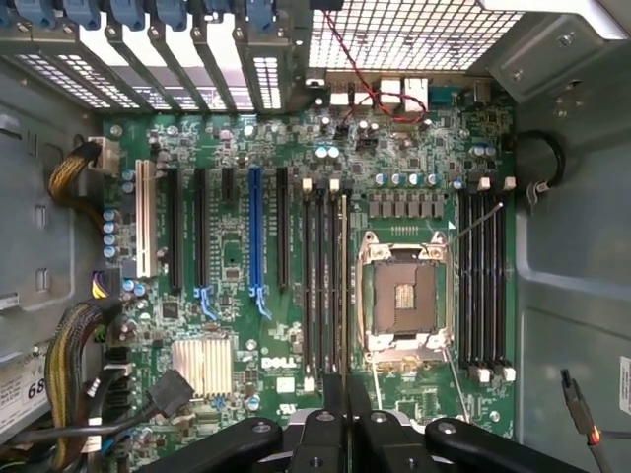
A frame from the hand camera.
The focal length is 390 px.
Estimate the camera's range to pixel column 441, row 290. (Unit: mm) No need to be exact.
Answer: 310 mm
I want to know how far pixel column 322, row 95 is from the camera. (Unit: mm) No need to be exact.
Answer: 300 mm
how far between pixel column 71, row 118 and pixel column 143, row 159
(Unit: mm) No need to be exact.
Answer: 53 mm
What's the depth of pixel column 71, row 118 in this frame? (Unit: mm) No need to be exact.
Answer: 266 mm
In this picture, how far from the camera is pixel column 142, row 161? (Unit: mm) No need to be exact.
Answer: 295 mm
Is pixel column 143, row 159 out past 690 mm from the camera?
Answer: no
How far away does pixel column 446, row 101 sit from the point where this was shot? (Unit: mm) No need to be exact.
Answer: 304 mm
